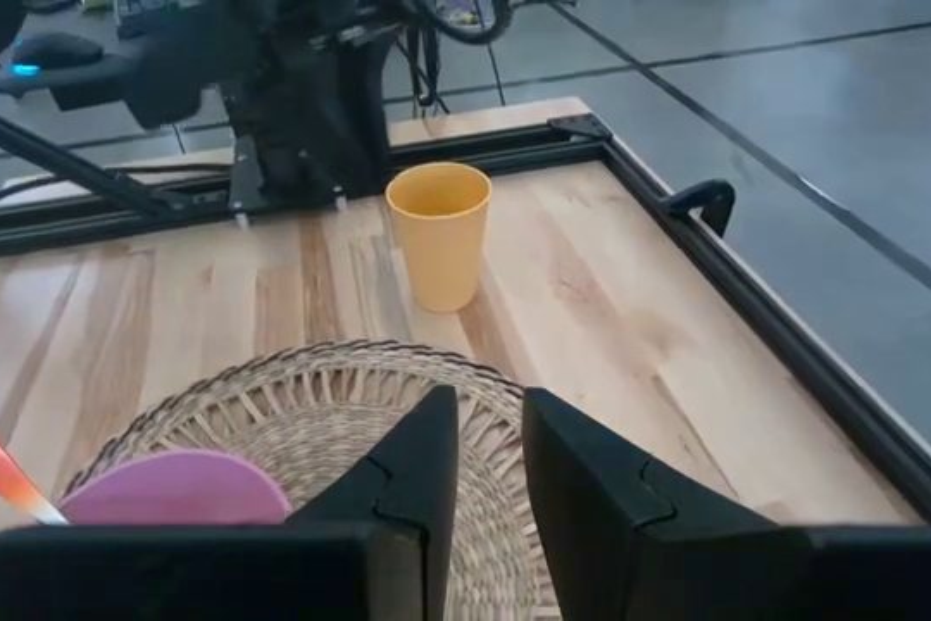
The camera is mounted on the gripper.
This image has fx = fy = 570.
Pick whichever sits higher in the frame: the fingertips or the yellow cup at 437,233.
the yellow cup at 437,233
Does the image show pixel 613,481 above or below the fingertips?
below
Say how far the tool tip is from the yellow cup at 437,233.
0.319 metres
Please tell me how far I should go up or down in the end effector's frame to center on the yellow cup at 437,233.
0.035 metres down
